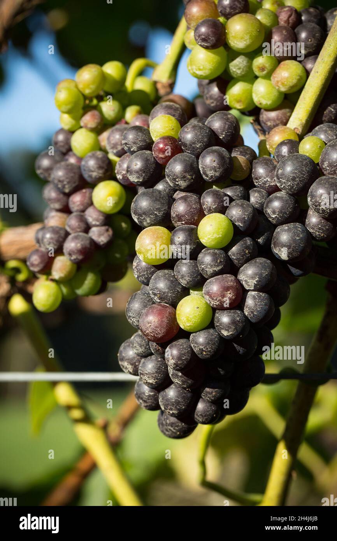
- Looking at this photo, what's the depth of the green grape at column 206, row 62? Use a full sentence.
- From the lens, the green grape at column 206, row 62 is about 0.264m away.
- The green leaf at column 40, row 403 — depth? Use a full sentence.
- The green leaf at column 40, row 403 lies at roughly 0.392m from the camera.
- Give me the range from the camera to the dark purple grape at column 296, row 174. Use a full sentence.
- Measured from the camera, the dark purple grape at column 296, row 174 is 0.236m away.
- So how far away from us is the grape cluster at column 210, row 263 in this picture? Use a full sentence.
- In this image, the depth of the grape cluster at column 210, row 263 is roughly 0.235m.
- How far back from pixel column 110, row 160 is pixel column 312, row 310 along the optical axis? Use a full sentence.
- The offset in depth of pixel column 312, row 310 relative to pixel column 110, row 160 is 0.134m.
